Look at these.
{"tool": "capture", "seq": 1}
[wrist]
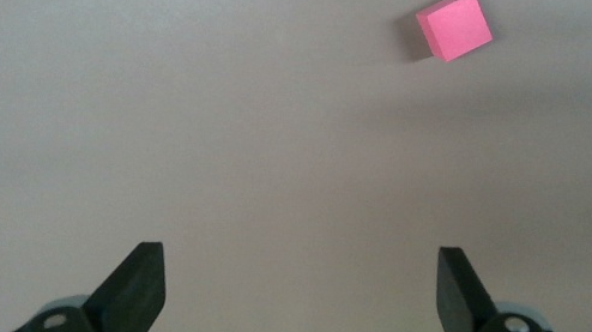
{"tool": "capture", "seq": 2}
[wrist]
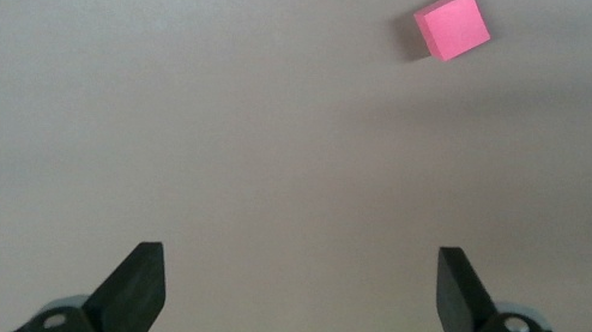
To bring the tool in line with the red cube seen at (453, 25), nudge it right.
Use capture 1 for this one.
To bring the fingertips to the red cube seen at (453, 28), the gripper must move 14.9 cm right, 10.9 cm up and 37.5 cm forward.
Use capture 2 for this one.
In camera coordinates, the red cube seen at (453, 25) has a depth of 52.7 cm.
